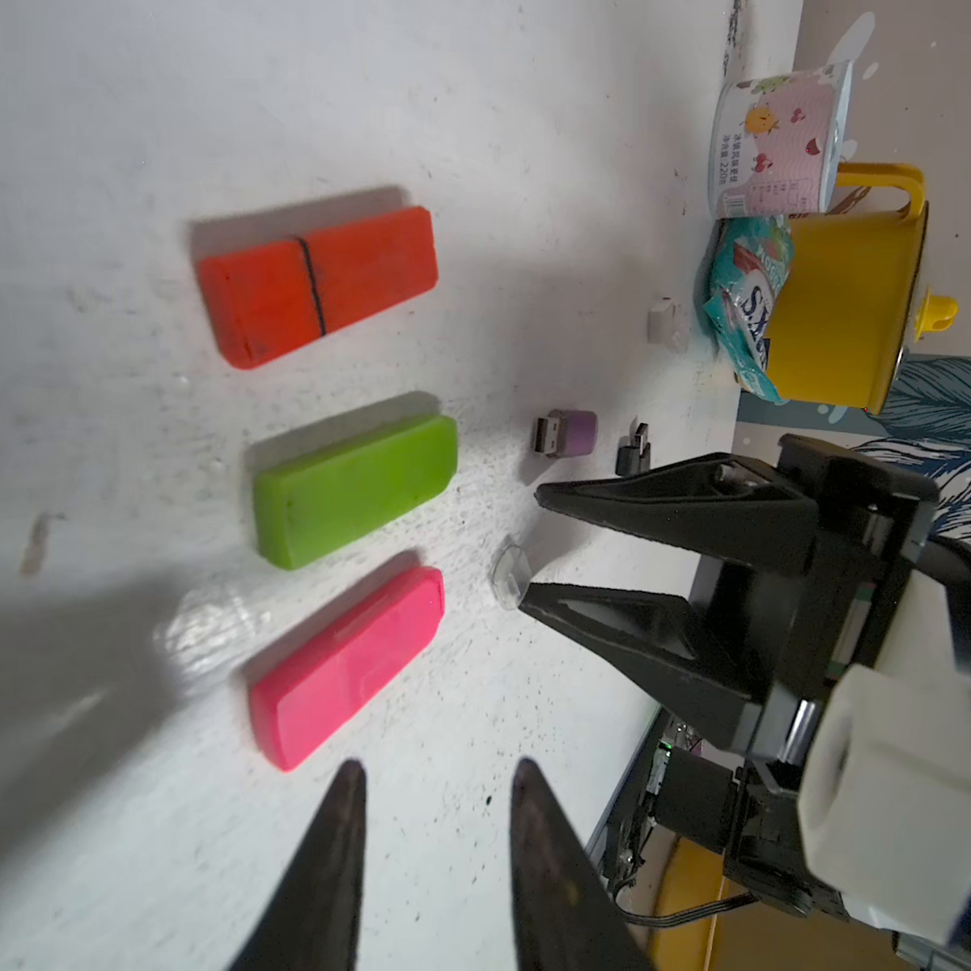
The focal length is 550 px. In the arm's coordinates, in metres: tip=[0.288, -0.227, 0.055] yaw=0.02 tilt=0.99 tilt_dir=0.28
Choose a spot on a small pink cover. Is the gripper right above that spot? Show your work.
Small pink cover: at (313, 693)
Going straight down, the gripper lands at: (308, 713)
Error right in the image ≈ 0.001 m
Error up in the image ≈ 0.004 m
Image right, in the arm's axes = (cos(yaw), sin(yaw)) = (cos(0.02), sin(0.02)) = (1.000, 0.020)
Image up, in the arm's axes = (-sin(yaw), cos(yaw)) = (-0.020, 1.000)
Move = error right × image right + error up × image up = 0.001 × (1.000, 0.020) + 0.004 × (-0.020, 1.000) = (0.001, 0.004) m
New position = tip + move = (0.288, -0.227) + (0.001, 0.004) = (0.289, -0.223) m
Distance to move = √(0.001² + 0.004²) = 0.004 m
Lined up (within 0.02 m)? 0.004 < 0.02, so yes
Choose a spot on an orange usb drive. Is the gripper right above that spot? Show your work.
Orange usb drive: at (286, 291)
Going straight down, the gripper lands at: (308, 713)
Error right in the image ≈ -0.001 m
Error up in the image ≈ 0.078 m
Image right, in the arm's axes = (cos(yaw), sin(yaw)) = (cos(0.02), sin(0.02)) = (1.000, 0.020)
Image up, in the arm's axes = (-sin(yaw), cos(yaw)) = (-0.020, 1.000)
Move = error right × image right + error up × image up = -0.001 × (1.000, 0.020) + 0.078 × (-0.020, 1.000) = (-0.003, 0.078) m
New position = tip + move = (0.288, -0.227) + (-0.003, 0.078) = (0.285, -0.149) m
Distance to move = √((-0.003)² + 0.078²) = 0.078 m
Lined up (within 0.02 m)? 0.078 ≥ 0.02, so no
